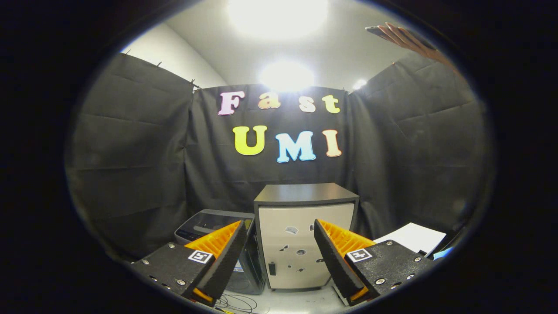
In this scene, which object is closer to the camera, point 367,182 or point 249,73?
point 367,182

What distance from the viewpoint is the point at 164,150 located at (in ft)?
2.66

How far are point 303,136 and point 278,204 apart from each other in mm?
970

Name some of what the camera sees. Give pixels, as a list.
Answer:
- white sheet [414, 237]
- low cabinet [305, 194]
- small grey washing machine [199, 225]

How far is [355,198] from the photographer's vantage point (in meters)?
0.47

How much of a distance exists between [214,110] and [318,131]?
1062mm

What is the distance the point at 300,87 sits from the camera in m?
1.43

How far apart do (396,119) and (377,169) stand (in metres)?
0.52

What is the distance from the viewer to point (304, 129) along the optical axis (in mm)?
1325

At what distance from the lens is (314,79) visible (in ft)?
8.83

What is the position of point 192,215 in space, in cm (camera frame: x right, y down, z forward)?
(-79.6, 53.2, 99.2)

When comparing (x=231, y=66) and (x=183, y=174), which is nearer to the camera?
(x=183, y=174)

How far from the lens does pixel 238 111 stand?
1300 millimetres

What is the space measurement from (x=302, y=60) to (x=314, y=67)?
1.138 ft

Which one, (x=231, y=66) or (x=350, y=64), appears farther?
(x=231, y=66)

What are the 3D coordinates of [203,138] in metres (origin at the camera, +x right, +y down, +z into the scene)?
(-0.712, -0.249, 1.139)

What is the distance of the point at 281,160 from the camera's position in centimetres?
128.3

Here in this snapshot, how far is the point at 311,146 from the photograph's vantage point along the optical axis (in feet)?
4.23
